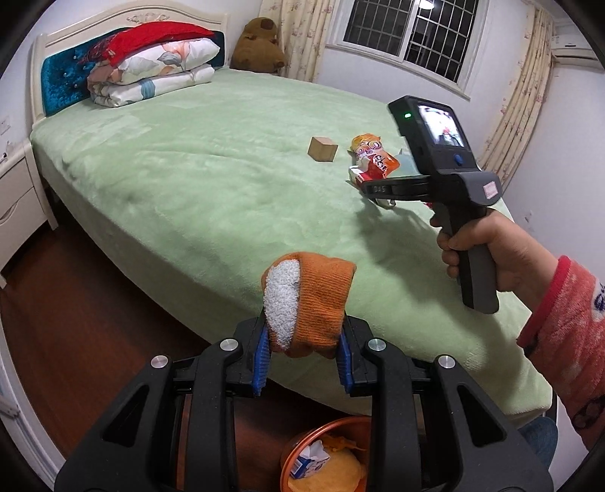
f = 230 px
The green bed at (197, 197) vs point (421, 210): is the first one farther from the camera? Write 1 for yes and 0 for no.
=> 0
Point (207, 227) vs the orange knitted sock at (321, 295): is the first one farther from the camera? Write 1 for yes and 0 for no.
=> 1
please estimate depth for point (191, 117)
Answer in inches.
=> 18.8 in
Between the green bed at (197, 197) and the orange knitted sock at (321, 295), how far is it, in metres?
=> 0.224 m
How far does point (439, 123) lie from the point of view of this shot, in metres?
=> 0.170 m
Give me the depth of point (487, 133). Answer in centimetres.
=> 157.7 cm
